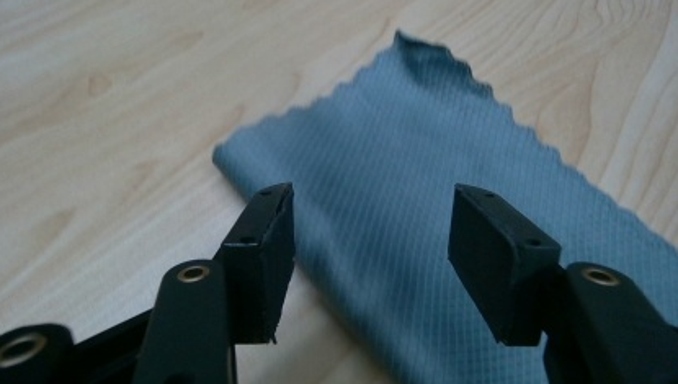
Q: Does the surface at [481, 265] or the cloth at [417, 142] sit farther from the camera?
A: The cloth at [417, 142]
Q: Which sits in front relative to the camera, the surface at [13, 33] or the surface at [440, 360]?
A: The surface at [440, 360]
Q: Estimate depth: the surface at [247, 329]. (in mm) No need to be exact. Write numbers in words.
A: Seventy-four millimetres
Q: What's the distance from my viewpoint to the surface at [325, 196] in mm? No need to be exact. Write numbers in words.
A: One hundred thirty-nine millimetres
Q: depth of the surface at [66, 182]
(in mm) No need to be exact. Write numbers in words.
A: One hundred forty-nine millimetres
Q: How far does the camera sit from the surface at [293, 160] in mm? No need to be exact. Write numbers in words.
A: One hundred forty-nine millimetres
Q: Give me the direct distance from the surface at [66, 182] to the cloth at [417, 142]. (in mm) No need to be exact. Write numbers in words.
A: One hundred fifty-two millimetres
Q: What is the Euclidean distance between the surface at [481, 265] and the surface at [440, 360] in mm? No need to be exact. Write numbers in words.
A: Thirty-four millimetres
